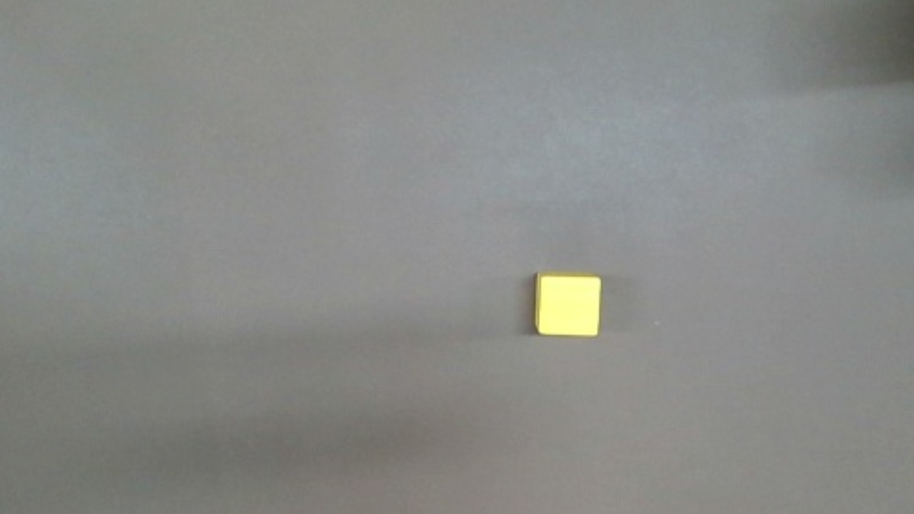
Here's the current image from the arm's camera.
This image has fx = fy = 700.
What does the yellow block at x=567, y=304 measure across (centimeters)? 5.3 centimeters
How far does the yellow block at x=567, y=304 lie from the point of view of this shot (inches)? 23.2 inches
